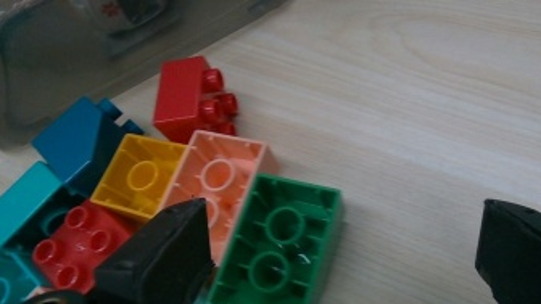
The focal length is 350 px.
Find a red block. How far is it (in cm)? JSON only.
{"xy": [194, 105], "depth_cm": 13.5}
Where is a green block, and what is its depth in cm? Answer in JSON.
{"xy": [268, 288], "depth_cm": 11.1}
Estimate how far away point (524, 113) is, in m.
0.142
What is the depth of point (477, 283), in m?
0.121
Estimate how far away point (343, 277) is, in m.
0.130
